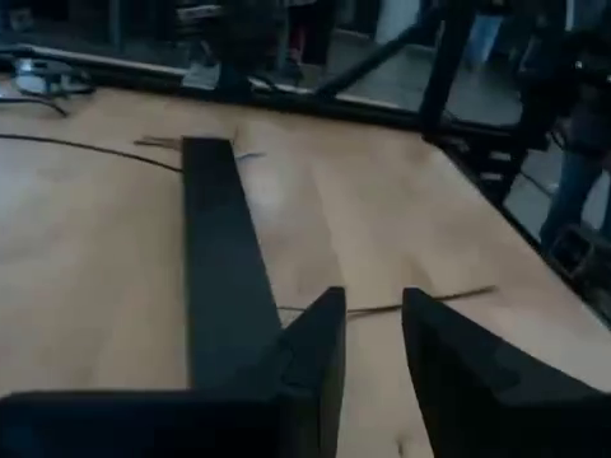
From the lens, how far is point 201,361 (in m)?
0.204

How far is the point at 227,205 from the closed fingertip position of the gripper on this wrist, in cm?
23.9

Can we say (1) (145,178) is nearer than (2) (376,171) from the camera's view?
Yes

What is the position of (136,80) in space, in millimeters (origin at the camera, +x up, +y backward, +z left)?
(236, -678, 266)

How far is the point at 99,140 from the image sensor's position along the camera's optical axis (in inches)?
20.10

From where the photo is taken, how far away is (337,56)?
423.3cm

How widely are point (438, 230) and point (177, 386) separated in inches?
12.45

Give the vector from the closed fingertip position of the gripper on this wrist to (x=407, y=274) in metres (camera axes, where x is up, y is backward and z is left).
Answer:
(-0.022, -0.267, -0.076)

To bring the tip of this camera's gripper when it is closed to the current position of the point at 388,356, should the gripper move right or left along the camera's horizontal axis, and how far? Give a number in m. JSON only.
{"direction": "right", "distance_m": 0.040}

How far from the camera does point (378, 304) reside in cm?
33.3

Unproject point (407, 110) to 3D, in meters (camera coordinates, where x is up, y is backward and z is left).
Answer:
(0.233, -0.795, -0.202)

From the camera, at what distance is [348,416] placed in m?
0.242

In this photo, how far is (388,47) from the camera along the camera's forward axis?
2.321 ft

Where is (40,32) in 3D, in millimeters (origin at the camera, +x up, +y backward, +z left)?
(1505, -3324, 2022)

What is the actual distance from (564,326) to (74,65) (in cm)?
75.8

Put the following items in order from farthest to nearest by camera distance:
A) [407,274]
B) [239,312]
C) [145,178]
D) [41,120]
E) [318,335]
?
[41,120] → [145,178] → [407,274] → [239,312] → [318,335]

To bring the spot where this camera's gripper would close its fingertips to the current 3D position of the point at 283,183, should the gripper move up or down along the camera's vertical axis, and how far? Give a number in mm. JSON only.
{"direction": "up", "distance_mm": 73}

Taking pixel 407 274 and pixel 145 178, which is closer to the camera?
pixel 407 274

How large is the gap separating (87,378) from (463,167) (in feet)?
1.888

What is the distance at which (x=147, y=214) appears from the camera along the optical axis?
396 millimetres

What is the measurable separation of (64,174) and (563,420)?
0.481 meters

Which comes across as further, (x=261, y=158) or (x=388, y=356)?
(x=261, y=158)

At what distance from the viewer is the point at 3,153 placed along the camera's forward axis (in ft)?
1.480

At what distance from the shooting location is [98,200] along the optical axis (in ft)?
1.330

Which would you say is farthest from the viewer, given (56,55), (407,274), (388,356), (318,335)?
(56,55)

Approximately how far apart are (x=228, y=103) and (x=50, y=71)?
9.73 inches

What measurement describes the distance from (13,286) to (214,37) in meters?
0.337
